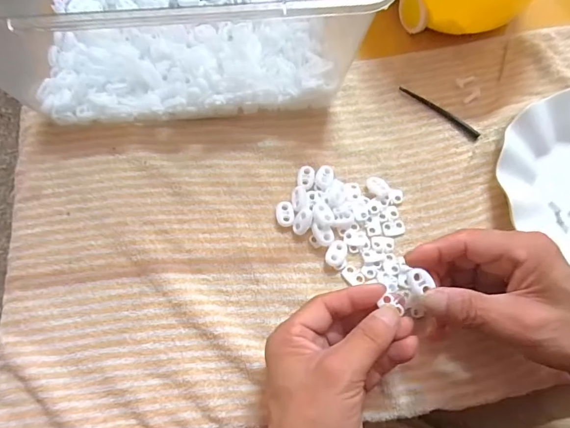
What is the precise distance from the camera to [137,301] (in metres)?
0.312

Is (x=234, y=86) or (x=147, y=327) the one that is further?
(x=234, y=86)

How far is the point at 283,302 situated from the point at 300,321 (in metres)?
0.056

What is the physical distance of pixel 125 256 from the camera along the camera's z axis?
32.2 cm

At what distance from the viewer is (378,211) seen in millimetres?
337

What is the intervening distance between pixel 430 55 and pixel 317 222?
0.218 metres

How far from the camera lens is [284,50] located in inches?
14.14

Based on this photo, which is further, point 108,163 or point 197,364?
point 108,163

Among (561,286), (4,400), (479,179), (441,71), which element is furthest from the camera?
(441,71)

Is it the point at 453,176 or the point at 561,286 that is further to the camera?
the point at 453,176

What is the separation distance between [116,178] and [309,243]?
0.182 m

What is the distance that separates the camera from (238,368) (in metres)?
0.294

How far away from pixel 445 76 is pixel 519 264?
0.711ft

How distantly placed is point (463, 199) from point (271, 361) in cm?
22.1

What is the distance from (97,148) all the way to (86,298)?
0.438ft

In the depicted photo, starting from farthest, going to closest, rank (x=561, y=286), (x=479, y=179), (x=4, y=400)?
(x=479, y=179) → (x=4, y=400) → (x=561, y=286)

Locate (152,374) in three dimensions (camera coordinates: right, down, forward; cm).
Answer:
(-9.9, 12.0, 29.1)

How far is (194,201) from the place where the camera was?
0.340m

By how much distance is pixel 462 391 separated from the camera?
0.292 metres

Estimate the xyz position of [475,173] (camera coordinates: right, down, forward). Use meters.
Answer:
(0.172, -0.037, 0.351)

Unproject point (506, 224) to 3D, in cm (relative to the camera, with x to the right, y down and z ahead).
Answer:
(18.6, 0.9, 32.8)

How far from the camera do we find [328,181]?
0.338 metres

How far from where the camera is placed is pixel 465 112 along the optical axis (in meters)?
0.373
